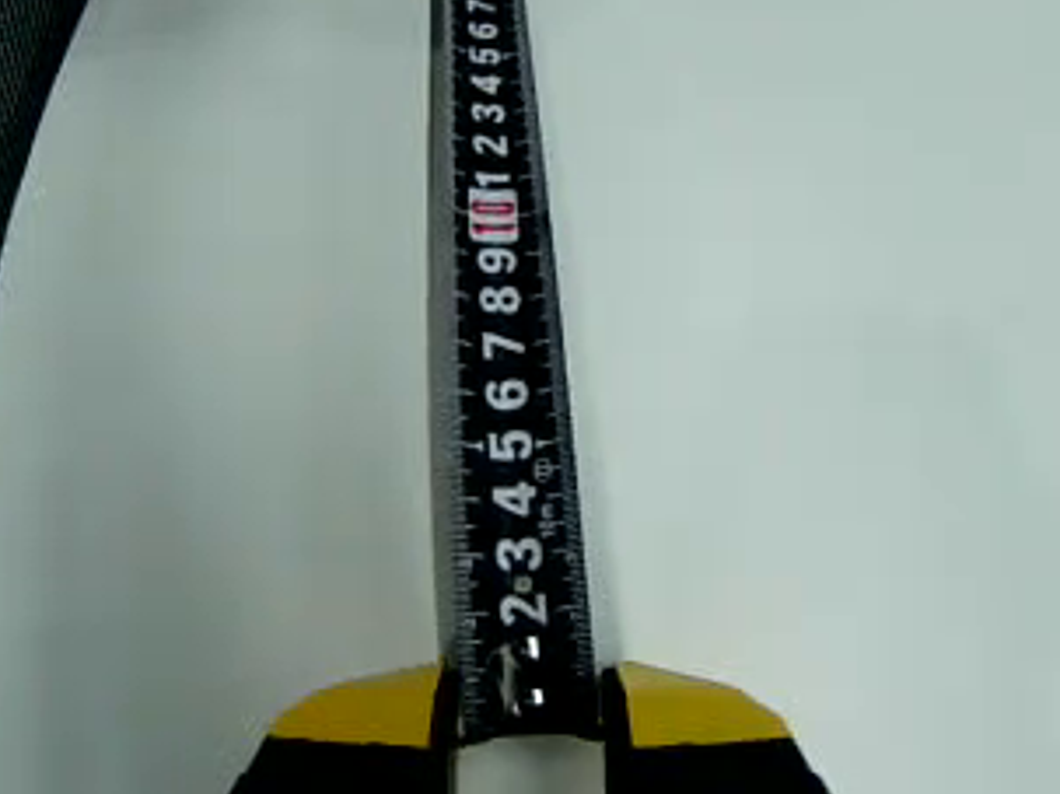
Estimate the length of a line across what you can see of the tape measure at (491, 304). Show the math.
Real size: about 2.4 cm
Edges: (436, 309), (554, 299)
Apparent size = sqrt((554 - 436)^2 + (309 - 299)^2) = 118 px
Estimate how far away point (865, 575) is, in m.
0.134
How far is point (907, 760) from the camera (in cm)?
11.6
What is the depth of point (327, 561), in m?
0.138
